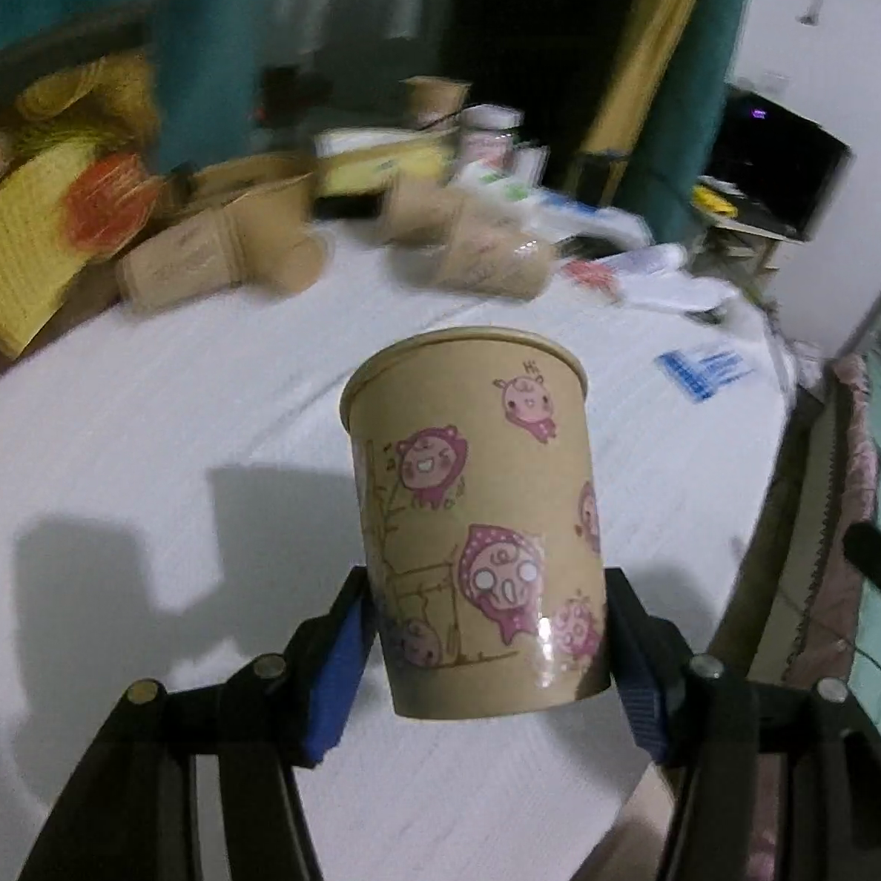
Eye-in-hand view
the paper cup at (475, 525) span across:
55 millimetres
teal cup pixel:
not in frame
